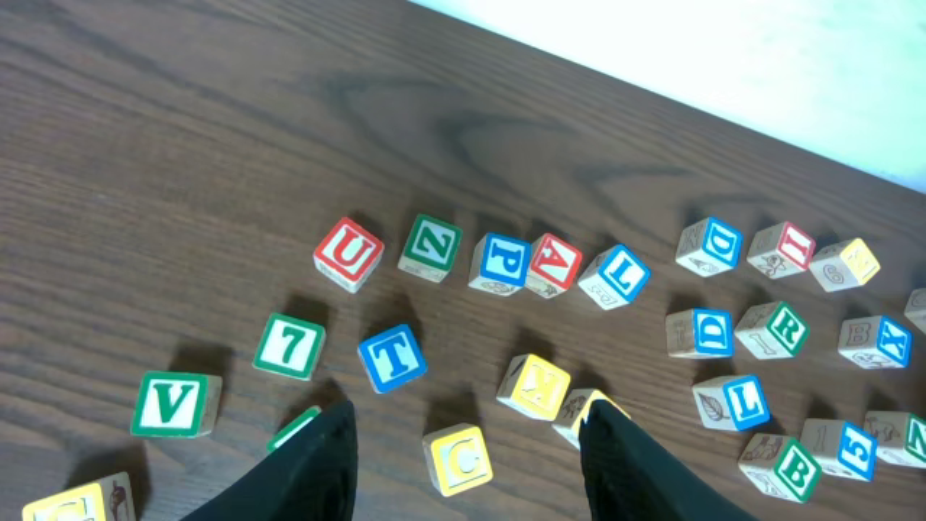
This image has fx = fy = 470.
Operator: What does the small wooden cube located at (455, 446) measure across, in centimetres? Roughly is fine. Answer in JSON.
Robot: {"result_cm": 3}
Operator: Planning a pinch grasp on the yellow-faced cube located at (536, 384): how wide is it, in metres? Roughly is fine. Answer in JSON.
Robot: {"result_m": 0.04}
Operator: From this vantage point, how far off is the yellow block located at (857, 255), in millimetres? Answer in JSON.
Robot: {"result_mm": 371}
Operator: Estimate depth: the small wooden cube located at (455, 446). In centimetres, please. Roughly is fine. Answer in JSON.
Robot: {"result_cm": 26}
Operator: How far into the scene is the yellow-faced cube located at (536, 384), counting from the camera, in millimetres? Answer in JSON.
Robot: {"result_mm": 278}
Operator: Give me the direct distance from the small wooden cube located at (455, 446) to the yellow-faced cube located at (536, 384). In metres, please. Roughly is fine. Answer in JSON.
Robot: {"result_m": 0.06}
